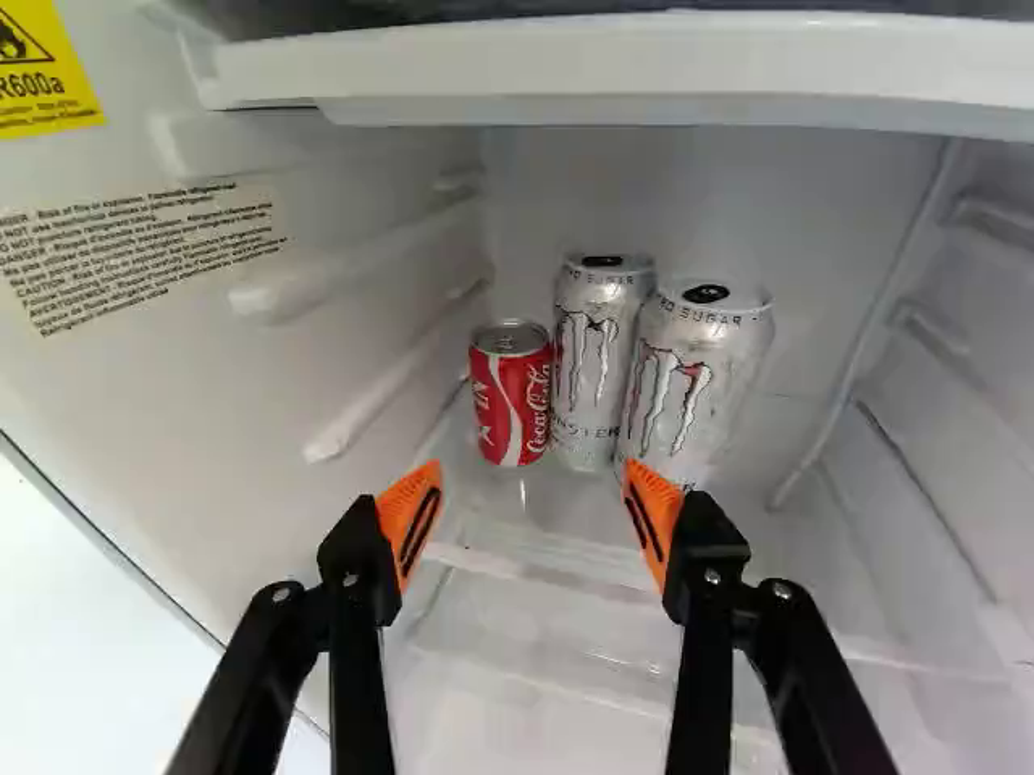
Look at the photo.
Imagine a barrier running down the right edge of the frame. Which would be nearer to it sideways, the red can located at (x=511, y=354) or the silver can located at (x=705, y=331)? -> the silver can
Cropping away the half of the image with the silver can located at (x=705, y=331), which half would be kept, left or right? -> left
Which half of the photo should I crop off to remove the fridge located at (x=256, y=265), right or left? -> left
